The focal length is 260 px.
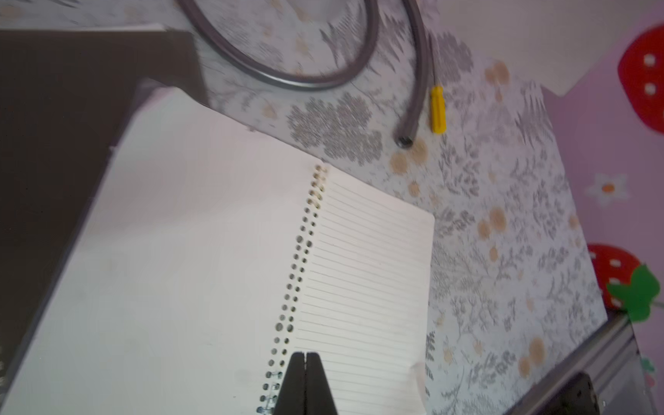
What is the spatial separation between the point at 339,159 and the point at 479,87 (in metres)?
0.302

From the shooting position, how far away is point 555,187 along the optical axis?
0.506 metres

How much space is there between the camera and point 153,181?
21.2 centimetres

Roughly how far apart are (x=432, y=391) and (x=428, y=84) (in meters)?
0.383

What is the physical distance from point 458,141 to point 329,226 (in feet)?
0.829

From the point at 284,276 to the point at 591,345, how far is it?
1.839 ft

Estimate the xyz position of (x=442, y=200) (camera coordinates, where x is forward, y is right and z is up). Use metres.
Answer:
(0.368, 0.150, 0.008)

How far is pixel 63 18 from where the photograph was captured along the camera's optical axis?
0.202 meters

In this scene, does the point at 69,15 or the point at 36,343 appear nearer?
the point at 36,343

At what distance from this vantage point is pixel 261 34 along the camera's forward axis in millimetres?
282

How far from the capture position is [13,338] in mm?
160

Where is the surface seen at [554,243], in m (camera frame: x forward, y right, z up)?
(0.478, 0.383, -0.059)

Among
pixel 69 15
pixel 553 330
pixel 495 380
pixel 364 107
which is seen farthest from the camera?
pixel 553 330

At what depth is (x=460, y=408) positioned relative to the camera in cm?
33.1

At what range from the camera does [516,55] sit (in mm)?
515

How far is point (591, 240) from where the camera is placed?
0.567m

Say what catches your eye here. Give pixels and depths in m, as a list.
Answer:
- dark brown-grey notebook (51, 135): 0.187 m
- coiled grey hose (290, 76): 0.280 m
